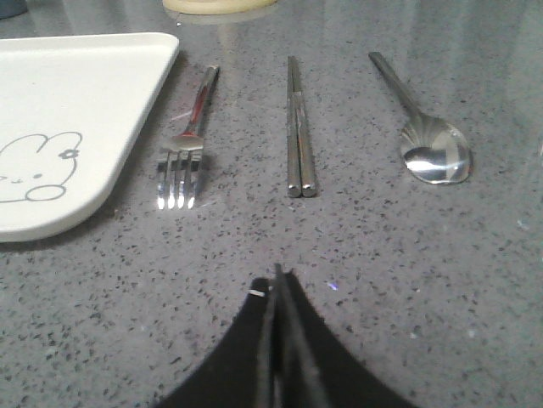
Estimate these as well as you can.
Within 3 cm, is the end effector aimed at the silver fork near 185,144? Answer yes or no. -> No.
Give the vertical distance between the gripper's pointing direction and the spoon near 424,127 in the hand-mounted camera view. Measure in cm. -> Up: 2.0 cm.
I need the approach-axis distance from the fingertips to the spoon near 424,127. Measure in cm. -> About 15.1 cm.
Lateral offset, tool tip to the spoon near 424,127, in cm? -> Right: 8.9 cm.
How far in front of the end effector tip, along its axis, is the silver fork near 185,144, in cm? -> About 13.1 cm.
